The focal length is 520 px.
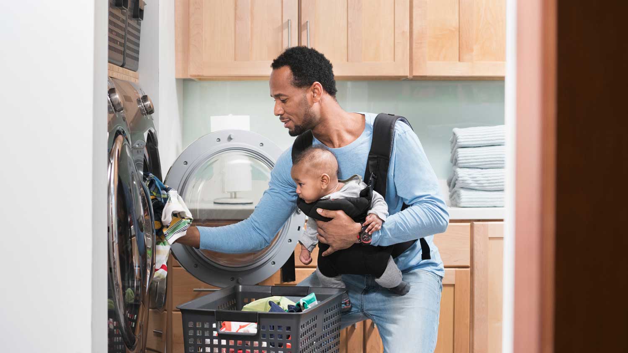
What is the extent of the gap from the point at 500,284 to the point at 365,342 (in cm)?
66

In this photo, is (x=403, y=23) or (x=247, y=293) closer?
(x=247, y=293)

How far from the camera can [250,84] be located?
9.25 ft

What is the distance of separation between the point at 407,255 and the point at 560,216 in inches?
51.2

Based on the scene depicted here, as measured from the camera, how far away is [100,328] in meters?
0.76

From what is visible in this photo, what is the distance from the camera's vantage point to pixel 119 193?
1041mm

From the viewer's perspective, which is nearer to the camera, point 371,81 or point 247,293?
point 247,293

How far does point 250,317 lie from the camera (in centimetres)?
122

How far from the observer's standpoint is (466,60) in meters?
2.49

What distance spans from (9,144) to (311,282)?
122cm

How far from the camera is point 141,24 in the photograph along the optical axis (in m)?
2.19

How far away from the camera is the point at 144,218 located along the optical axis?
1.26m

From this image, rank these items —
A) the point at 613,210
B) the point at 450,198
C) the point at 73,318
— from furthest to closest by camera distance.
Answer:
1. the point at 450,198
2. the point at 73,318
3. the point at 613,210

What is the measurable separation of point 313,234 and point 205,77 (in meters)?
1.13

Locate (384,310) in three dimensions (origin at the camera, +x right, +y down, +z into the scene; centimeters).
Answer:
(22, 42, 163)

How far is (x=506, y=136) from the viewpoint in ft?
1.80

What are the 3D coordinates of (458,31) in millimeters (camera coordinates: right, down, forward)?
(690, -694, 2469)

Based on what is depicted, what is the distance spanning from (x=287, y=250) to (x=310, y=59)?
747 millimetres

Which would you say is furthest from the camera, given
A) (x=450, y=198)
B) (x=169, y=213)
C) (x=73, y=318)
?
(x=450, y=198)

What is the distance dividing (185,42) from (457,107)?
58.6 inches

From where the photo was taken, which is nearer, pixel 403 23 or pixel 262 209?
pixel 262 209

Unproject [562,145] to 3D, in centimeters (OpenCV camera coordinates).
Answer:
(21, -3, 44)

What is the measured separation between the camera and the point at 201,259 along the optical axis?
2031mm
